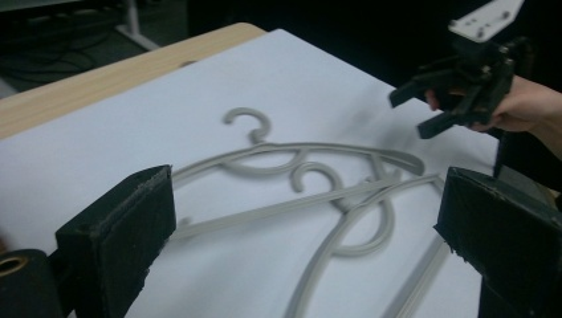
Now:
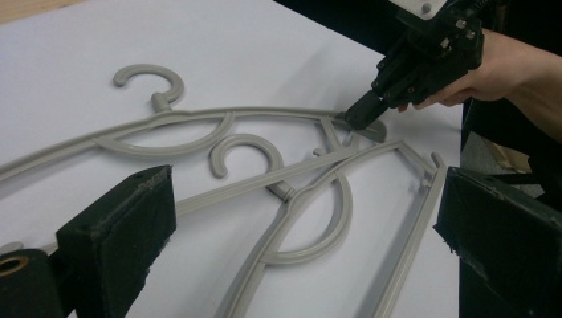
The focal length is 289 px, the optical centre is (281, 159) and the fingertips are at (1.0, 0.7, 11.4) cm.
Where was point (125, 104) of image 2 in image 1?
[233, 136]
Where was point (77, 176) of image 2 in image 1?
[207, 183]
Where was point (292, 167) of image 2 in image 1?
[349, 189]
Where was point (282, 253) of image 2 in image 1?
[344, 247]
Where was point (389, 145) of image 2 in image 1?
[426, 177]
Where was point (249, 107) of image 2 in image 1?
[319, 143]
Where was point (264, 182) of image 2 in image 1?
[329, 197]
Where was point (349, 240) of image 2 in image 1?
[391, 245]
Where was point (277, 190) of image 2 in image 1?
[339, 204]
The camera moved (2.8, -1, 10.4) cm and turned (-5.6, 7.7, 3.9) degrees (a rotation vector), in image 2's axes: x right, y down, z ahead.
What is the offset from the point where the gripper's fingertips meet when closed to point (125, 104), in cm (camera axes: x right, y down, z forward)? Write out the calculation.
In image 1: (233, 136)
Lens distortion: small
Corrected for the turn = (233, 136) rotated by (5.6, -7.7, -3.9) degrees = (189, 111)
Disparity in x = 189 - 125 = 64 px
Pixels from centre = 189 - 281 = -92 px
Depth = (focal length · move right - pixels from centre · move ahead) / disparity = (289 · 2.8 - (-92) · 10.4) / 64 = (809.2 - (-956.8)) / 64 = 1766 / 64 = 27.6 cm
Right of the camera = (x - centre x) · depth / focal length = (125 - 281) · 27.6 / 289 = -14.9 cm
Down from the camera = (y - centre y) · depth / focal length = (104 - 159) · 27.6 / 289 = -5.3 cm
Offset = (right, down, depth) - fingertips = (-14.9, -5.3, 27.6) - (1.0, 0.7, 11.4) = (-15.9, -6.0, 16.2) cm
Is that point where the fingertips would close? no
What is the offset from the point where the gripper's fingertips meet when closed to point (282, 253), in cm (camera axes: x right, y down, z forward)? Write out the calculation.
In image 1: (344, 247)
Lens distortion: small
Corrected for the turn = (344, 247) rotated by (5.6, -7.7, -3.9) degrees = (308, 212)
Disparity in y = 212 - 253 = -41 px
Pixels from centre = 212 - 159 = 53 px
Depth = (focal length · move down - pixels from centre · move ahead) / disparity = (289 · (-1) - 53 · 10.4) / (-41) = (-289 - 551.2) / (-41) = -840.2 / (-41) = 20.5 cm
Right of the camera = (x - centre x) · depth / focal length = (282 - 281) · 20.5 / 289 = 0.1 cm
Down from the camera = (y - centre y) · depth / focal length = (253 - 159) · 20.5 / 289 = 6.7 cm
Offset = (right, down, depth) - fingertips = (0.1, 6.7, 20.5) - (1.0, 0.7, 11.4) = (-0.9, 6.0, 9.1) cm
Is that point where the fingertips would close? no
